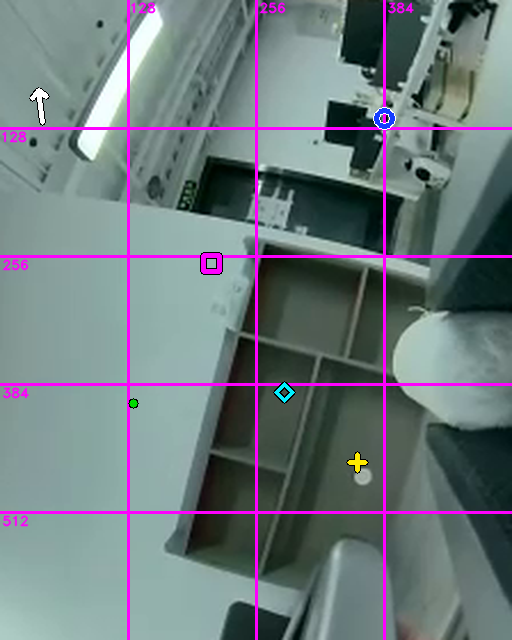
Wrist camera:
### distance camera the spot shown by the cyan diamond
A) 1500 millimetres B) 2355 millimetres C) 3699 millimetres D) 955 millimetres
D

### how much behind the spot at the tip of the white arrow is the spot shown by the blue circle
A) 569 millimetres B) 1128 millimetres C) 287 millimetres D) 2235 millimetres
B

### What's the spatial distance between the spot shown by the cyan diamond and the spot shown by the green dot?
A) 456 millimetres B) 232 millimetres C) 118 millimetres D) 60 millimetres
A

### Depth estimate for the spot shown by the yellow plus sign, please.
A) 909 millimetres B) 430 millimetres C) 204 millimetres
A

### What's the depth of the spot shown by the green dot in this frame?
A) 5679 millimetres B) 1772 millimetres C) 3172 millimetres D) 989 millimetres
D

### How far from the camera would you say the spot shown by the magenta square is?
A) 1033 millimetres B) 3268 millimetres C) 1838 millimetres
A

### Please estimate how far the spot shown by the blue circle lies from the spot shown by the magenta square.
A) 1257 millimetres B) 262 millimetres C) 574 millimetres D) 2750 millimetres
D

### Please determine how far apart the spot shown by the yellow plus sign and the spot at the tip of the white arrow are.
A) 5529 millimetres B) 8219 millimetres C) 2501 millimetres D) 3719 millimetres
C

